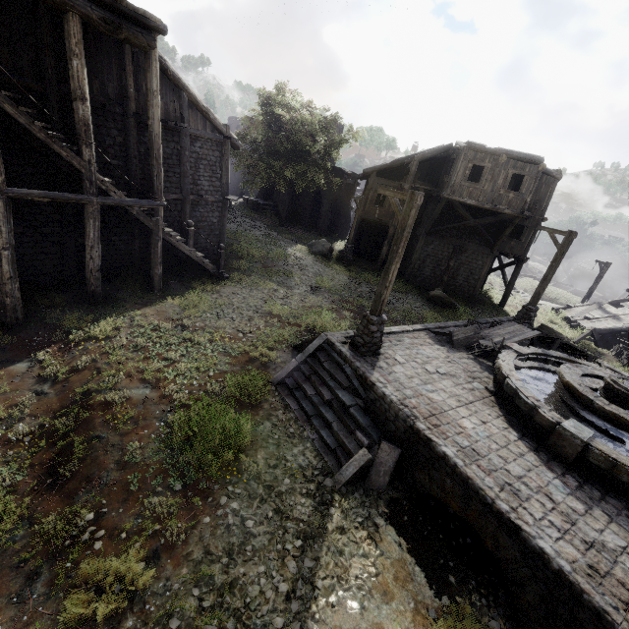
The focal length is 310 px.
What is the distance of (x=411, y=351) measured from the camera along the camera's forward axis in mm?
10648

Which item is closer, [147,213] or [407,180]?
[147,213]

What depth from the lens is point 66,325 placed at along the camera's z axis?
10.1 meters

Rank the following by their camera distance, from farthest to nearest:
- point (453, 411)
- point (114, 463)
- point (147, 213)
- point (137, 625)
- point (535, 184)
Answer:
point (535, 184) > point (147, 213) > point (453, 411) > point (114, 463) > point (137, 625)

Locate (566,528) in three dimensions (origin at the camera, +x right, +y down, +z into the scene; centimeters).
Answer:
(457, 387, 570)

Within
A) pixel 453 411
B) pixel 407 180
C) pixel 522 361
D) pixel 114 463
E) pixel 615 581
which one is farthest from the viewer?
pixel 407 180

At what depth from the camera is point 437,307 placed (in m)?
20.0

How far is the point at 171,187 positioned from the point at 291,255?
8.63m

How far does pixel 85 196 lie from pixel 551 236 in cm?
1844

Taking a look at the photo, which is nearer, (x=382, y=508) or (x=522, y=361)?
(x=382, y=508)

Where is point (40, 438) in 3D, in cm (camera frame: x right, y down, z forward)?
(-620, 282, 712)

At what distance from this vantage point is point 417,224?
2478 centimetres

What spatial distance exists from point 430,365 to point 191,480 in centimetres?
746

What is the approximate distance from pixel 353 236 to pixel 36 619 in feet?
75.5

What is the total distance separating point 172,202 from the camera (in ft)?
49.1

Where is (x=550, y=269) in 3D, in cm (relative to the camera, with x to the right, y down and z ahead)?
(1058, -200, 1408)

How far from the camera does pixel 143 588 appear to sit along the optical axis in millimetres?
4781

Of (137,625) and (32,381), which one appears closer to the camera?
(137,625)

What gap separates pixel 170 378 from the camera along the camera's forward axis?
8969 mm

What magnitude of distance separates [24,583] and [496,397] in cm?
1087

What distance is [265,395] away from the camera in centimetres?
928

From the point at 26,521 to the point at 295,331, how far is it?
30.1 feet

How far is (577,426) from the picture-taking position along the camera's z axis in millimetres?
7281
